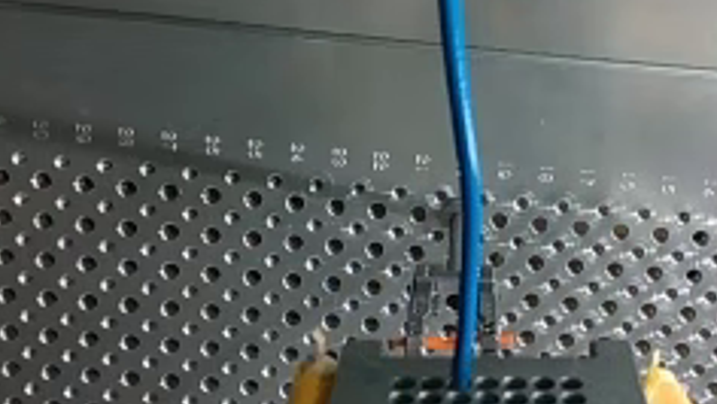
<question>Give the depth of the spot at pixel (44, 1) relative to the camera. In centimeters, please. Just the number.</question>
<answer>44.2</answer>
<question>Find the depth of the spot at pixel (262, 274). In centimeters, please. Just the number.</question>
<answer>46.3</answer>
<question>Tell me the distance between the camera and the spot at pixel (31, 332). In centimeters, please. Just the number.</question>
<answer>48.2</answer>
<question>In the actual world, the spot at pixel (262, 274) is how far from the spot at pixel (208, 192)? In centimeters, please. Just the number.</question>
<answer>4.8</answer>
<question>How far away does the spot at pixel (542, 205) sit from the point where this was shot? In centimeters, please. Just the number.</question>
<answer>43.8</answer>
<question>Based on this photo, what's the distance between the spot at pixel (542, 205) and the spot at pixel (165, 13)? In centimeters, please. Just the number.</question>
<answer>19.5</answer>
<question>Work out how far the spot at pixel (165, 13) is from the camera's viewpoint. In centimeters, please. Just the number.</question>
<answer>43.7</answer>
<question>I'm wondering how far the spot at pixel (44, 1) is from the spot at pixel (31, 332). In centimeters, please. Just the number.</question>
<answer>16.2</answer>
